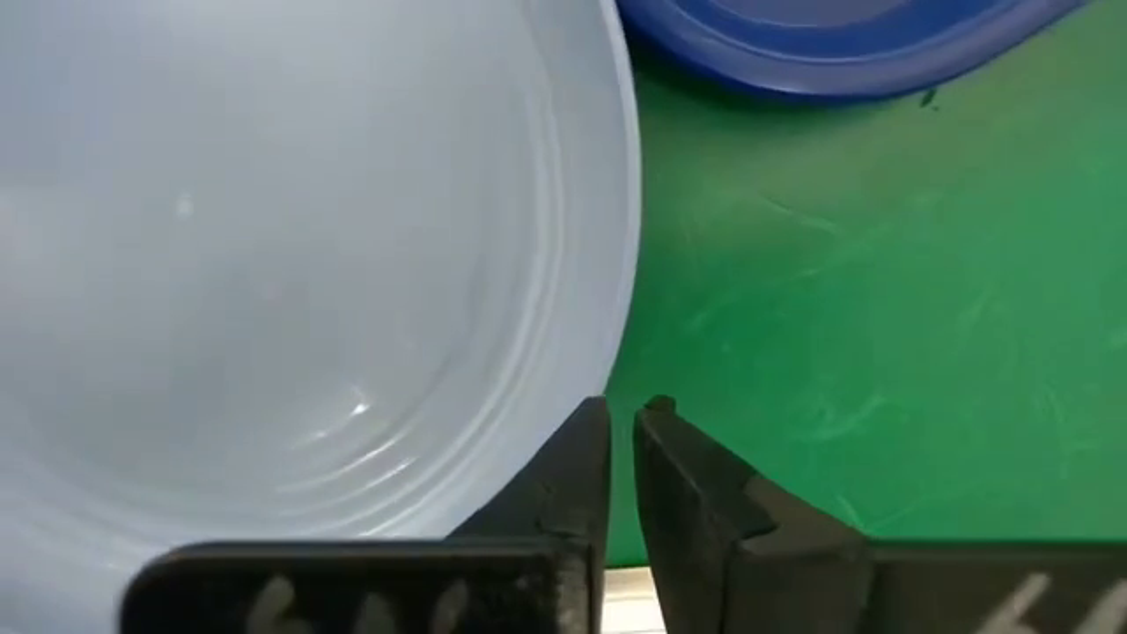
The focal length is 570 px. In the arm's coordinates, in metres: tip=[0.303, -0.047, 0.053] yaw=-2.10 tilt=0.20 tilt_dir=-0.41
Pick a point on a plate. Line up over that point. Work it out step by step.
Plate: pixel (319, 182)
Where the gripper would land: (608, 356)
Gap right in the image ~ -0.081 m
Gap up in the image ~ 0.051 m
Image right, in the arm's axes = (cos(yaw), sin(yaw)) = (cos(-2.10), sin(-2.10)) = (-0.505, -0.863)
Image up, in the arm's axes = (-sin(yaw), cos(yaw)) = (0.863, -0.505)
Move = gap right * image right + gap up * image up = -0.081 * (-0.505, -0.863) + 0.051 * (0.863, -0.505) = (0.085, 0.044) m
Target = tip + move = (0.303, -0.047) + (0.085, 0.044) = (0.388, -0.003) m
Distance to move = sqrt(0.085**2 + 0.044**2) = 0.096 m
Already lined up (within 0.02 m)? 0.096 >= 0.02, so no
